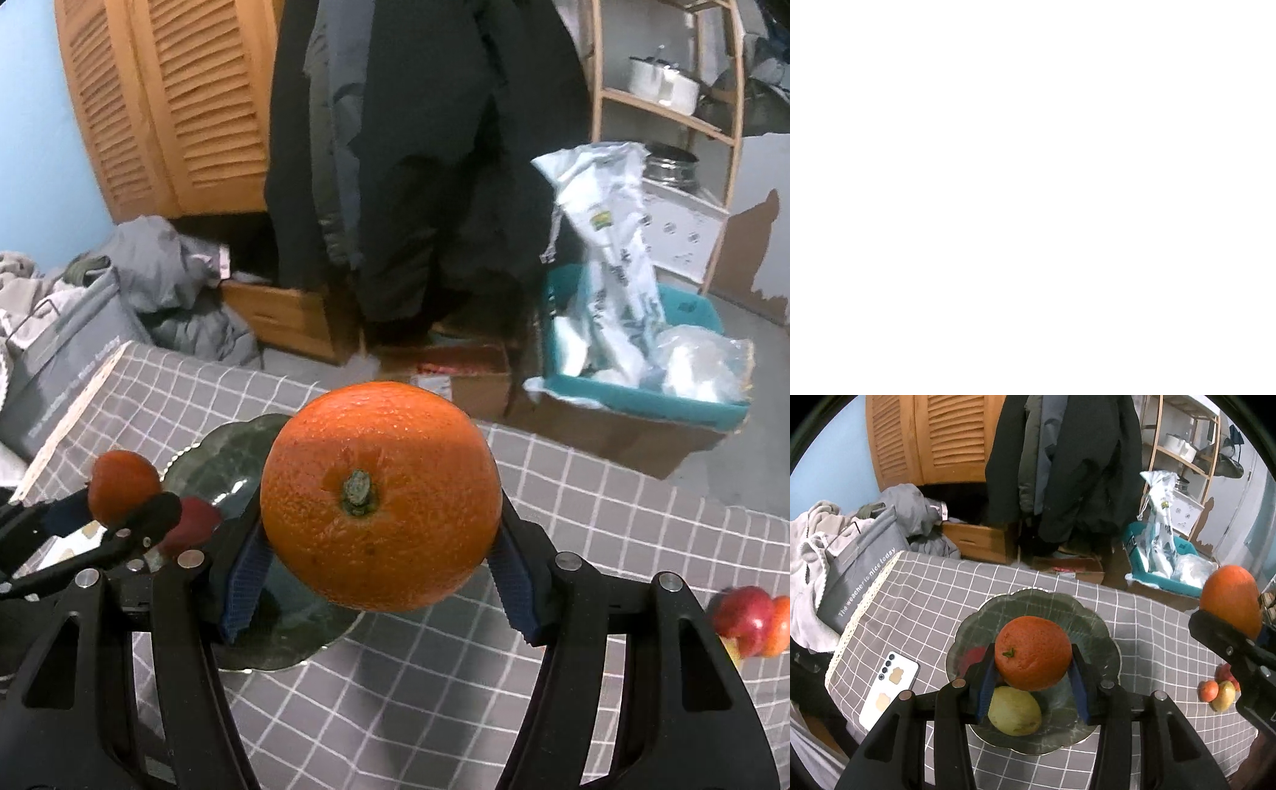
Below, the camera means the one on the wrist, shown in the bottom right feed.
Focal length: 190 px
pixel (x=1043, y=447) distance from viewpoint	353 mm
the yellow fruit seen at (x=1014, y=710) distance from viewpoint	182 mm
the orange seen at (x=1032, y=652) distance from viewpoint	89 mm
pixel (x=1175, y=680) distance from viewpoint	251 mm
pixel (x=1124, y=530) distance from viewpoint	545 mm
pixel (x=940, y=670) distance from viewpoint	266 mm
